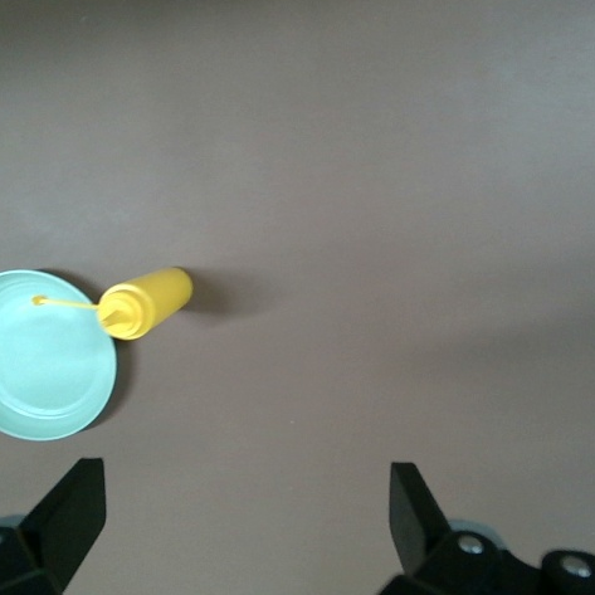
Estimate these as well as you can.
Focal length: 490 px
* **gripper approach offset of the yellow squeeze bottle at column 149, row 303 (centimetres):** 26.0
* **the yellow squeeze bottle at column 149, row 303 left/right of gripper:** left
